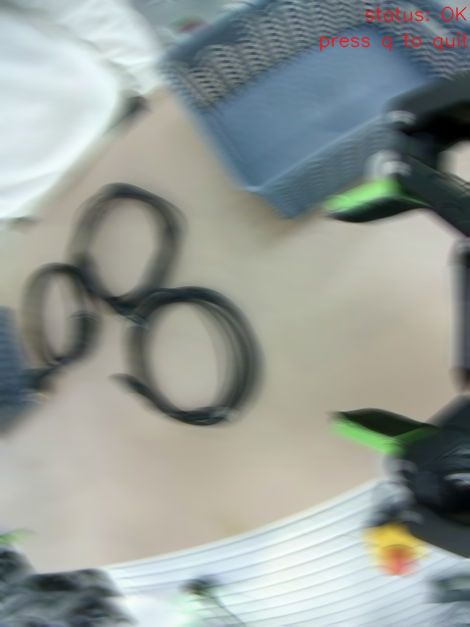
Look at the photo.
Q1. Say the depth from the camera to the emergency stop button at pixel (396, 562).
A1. Depth: 376 mm.

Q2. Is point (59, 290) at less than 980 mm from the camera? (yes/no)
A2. Yes.

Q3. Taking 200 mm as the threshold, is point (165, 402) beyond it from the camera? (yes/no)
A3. Yes.

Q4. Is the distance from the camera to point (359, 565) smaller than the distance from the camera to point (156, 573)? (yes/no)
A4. Yes.

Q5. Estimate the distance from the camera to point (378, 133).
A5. Estimated at 268 mm.

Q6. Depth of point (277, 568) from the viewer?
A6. Roughly 526 mm from the viewpoint.

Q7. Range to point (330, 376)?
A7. About 377 mm.

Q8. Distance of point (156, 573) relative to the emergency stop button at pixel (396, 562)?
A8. I'd say 506 mm.

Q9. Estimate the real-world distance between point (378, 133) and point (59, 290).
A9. It comes to 488 mm.

